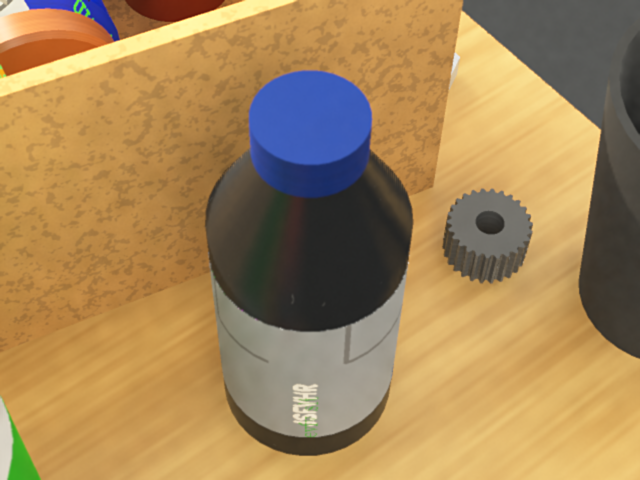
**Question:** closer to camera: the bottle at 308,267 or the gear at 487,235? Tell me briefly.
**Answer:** It's the bottle.

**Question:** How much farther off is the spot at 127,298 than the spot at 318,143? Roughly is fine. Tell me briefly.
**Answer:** My estimate is 13 centimeters.

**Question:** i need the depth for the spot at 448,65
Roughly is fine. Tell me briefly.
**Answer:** Estimated at 38 centimeters.

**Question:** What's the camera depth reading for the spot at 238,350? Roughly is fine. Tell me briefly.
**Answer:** Depth: 33 centimeters.

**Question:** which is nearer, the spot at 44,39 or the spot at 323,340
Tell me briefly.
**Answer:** The spot at 323,340 is nearer the lens.

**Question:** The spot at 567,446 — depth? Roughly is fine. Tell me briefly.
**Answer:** The depth is 38 centimeters.

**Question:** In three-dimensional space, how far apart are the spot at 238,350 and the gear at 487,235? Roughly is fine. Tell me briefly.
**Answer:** 12 centimeters

